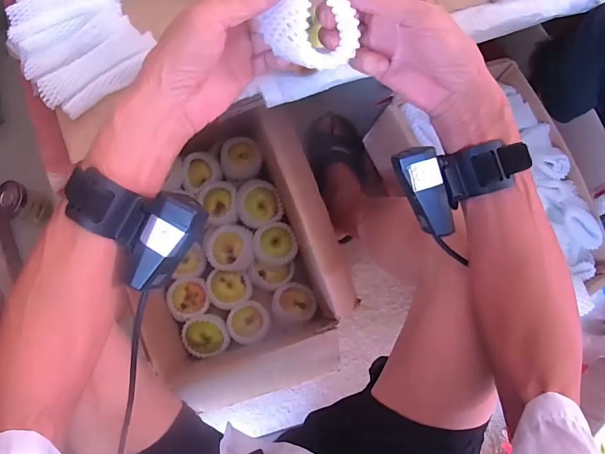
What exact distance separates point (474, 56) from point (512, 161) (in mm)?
80

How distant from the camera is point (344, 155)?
0.83m

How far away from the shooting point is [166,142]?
28.1cm

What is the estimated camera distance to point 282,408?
774mm

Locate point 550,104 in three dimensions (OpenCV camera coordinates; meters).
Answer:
(0.448, -0.236, 0.671)

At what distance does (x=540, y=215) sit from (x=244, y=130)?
57.1 cm

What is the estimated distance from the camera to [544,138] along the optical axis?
2.093ft

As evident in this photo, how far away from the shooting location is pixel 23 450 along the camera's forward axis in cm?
20.6

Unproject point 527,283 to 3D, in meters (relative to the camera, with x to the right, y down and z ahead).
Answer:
(0.170, 0.035, 0.292)

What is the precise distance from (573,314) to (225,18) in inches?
12.92

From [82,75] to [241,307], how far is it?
0.49m

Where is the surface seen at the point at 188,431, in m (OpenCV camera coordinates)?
(-0.126, 0.229, 0.438)

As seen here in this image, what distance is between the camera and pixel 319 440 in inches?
18.24

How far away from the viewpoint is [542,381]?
0.934ft

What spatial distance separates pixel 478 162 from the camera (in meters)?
0.30

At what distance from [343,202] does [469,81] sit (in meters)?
0.45

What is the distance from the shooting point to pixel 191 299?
29.00 inches

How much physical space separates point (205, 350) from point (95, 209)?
1.687ft
